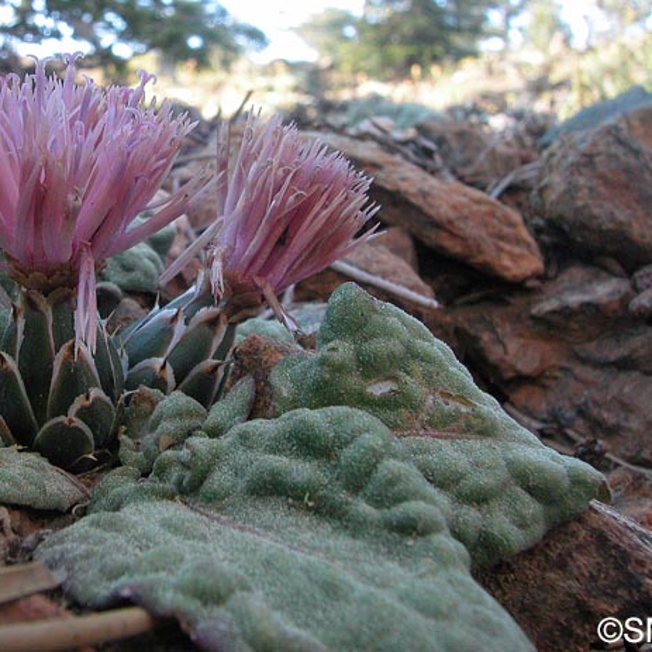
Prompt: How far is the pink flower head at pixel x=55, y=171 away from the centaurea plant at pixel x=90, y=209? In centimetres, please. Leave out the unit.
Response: 1.0

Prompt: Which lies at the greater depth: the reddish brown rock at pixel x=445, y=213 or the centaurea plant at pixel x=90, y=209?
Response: reddish brown rock

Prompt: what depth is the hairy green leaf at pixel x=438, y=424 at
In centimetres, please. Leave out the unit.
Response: 14.4

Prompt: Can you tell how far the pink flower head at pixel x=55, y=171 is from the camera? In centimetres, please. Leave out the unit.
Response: 13.5

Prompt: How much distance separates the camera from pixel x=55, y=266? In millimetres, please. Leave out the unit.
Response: 149

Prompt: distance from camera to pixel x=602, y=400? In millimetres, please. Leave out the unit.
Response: 252

